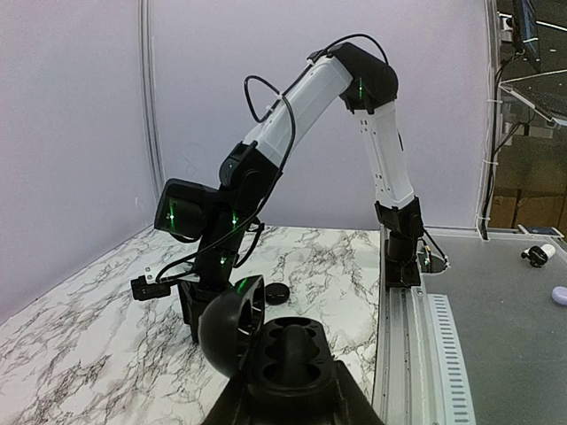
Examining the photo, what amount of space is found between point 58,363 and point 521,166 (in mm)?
2920

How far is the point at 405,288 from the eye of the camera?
52.1cm

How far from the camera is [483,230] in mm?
694

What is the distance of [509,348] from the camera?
33.5 centimetres

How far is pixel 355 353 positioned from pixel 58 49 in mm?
922

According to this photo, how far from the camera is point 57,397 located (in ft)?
0.92

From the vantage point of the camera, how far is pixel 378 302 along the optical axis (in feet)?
1.59

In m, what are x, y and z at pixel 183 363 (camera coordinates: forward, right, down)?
(0.373, -0.149, 0.206)

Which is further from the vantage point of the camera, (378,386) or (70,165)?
(70,165)

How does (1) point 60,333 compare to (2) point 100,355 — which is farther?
(1) point 60,333

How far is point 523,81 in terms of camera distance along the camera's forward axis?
0.52 m

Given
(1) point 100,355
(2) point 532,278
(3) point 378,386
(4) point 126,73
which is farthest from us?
(4) point 126,73

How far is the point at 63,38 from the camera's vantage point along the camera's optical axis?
0.52 meters

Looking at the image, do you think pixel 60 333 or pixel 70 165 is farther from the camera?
pixel 70 165

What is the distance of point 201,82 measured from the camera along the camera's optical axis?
2.690 feet

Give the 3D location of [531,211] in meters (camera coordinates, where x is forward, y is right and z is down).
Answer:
(2.055, 2.147, -0.066)

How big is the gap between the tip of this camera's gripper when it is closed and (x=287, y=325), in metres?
0.02

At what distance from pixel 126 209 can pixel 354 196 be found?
0.69 m

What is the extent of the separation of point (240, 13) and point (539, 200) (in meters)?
2.71

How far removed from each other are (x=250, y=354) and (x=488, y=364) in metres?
0.41

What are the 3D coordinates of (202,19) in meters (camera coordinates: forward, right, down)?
(0.745, -0.263, -0.607)

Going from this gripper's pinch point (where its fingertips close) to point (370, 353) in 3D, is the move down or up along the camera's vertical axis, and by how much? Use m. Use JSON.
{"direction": "down", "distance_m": 0.134}

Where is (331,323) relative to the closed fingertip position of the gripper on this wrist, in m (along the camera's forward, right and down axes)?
(0.352, 0.066, 0.111)

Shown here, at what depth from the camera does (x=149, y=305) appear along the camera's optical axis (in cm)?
50.3

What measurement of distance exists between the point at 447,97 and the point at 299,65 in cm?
39.5

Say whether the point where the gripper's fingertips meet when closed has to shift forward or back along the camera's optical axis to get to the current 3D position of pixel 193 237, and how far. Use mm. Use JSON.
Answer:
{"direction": "forward", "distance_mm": 281}

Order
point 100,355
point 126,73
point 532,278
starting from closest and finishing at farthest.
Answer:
point 100,355 < point 532,278 < point 126,73
